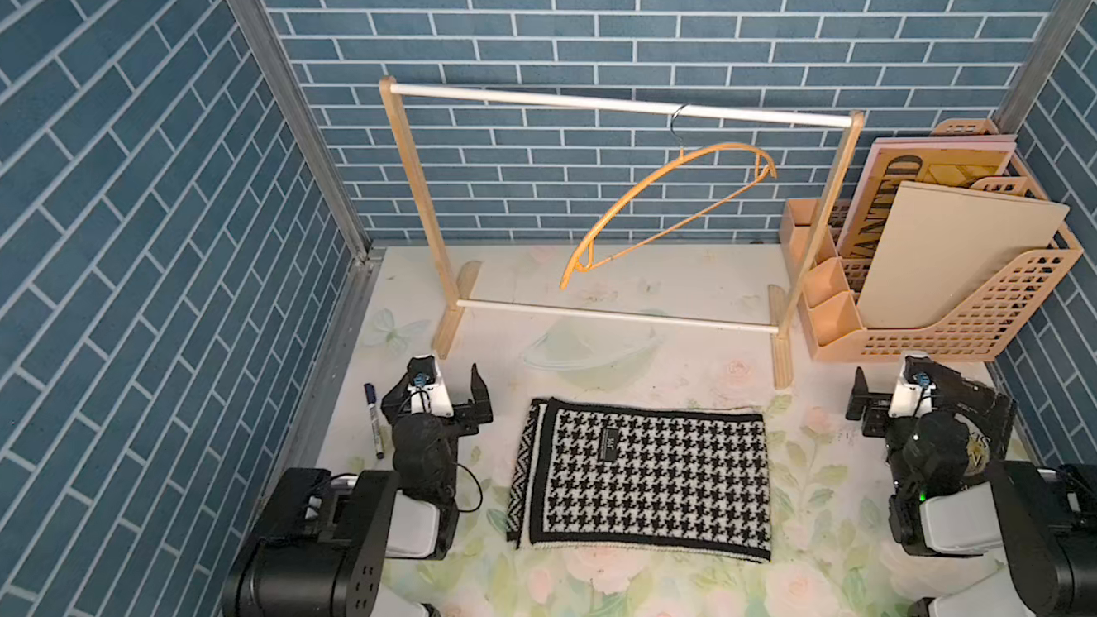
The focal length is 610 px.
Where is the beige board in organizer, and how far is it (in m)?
(945, 237), 0.938 m
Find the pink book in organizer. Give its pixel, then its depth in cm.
(891, 162), 97.2 cm
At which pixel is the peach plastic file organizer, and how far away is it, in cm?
(946, 259), 95.6 cm
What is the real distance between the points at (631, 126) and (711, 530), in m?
0.670
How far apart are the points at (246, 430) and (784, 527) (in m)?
0.805
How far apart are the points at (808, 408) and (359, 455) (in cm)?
72.0
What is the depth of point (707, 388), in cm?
103.7
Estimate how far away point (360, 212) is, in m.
1.218
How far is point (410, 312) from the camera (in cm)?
111.2
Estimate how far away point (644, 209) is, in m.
1.219
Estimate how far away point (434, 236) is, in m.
0.970
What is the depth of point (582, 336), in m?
1.093
